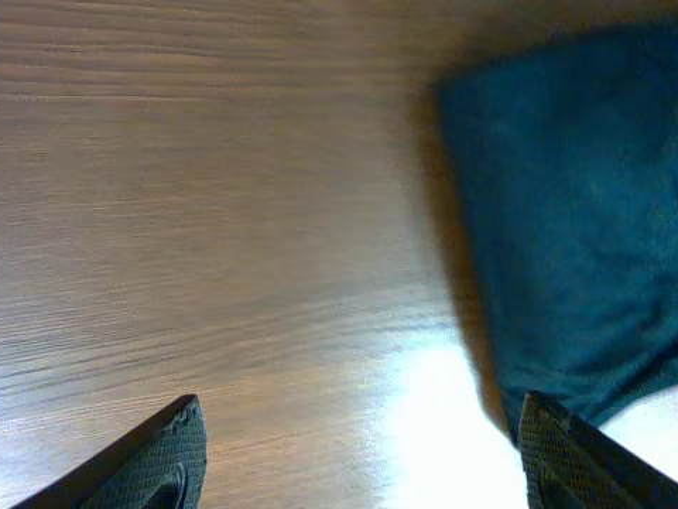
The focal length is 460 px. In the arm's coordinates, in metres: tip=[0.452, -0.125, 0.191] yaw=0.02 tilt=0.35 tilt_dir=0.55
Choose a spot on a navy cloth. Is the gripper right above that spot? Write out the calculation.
Navy cloth: at (629, 135)
Spot straight below the gripper: (265, 223)
Offset right in the image: about 0.214 m
Offset up in the image: about 0.054 m
Image right, in the arm's axes = (cos(yaw), sin(yaw)) = (cos(0.02), sin(0.02)) = (1.000, 0.020)
Image up, in the arm's axes = (-sin(yaw), cos(yaw)) = (-0.020, 1.000)
Move = offset right * image right + offset up * image up = 0.214 * (1.000, 0.020) + 0.054 * (-0.020, 1.000) = (0.213, 0.058) m
Target = tip + move = (0.452, -0.125) + (0.213, 0.058) = (0.665, -0.067) m
Distance to move = sqrt(0.213^2 + 0.058^2) = 0.221 m
Lined up (within 0.02 m)? 0.221 >= 0.02, so no
